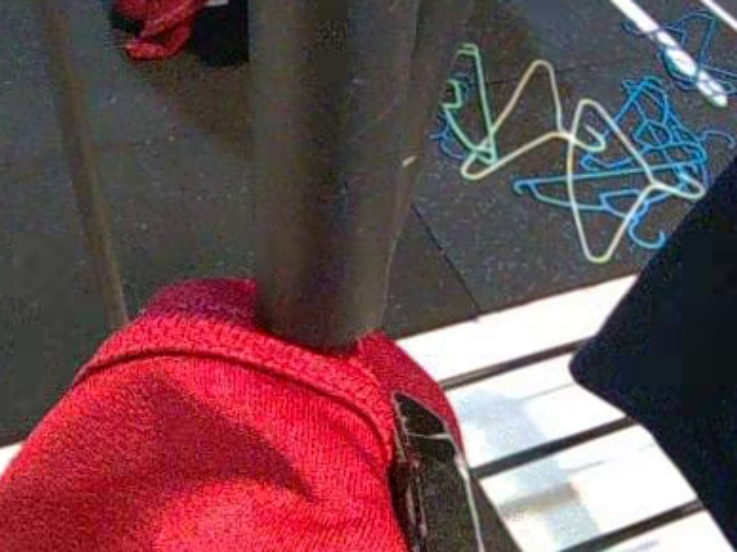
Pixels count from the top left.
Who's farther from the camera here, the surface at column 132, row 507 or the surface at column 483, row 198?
surface at column 483, row 198
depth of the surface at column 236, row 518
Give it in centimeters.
7.5
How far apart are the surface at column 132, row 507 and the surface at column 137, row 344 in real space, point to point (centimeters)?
1.9
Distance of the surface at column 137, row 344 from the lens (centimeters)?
8.6
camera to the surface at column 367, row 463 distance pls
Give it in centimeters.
8.0
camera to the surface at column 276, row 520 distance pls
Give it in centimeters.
7.3
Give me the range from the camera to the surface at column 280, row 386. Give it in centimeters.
8.2
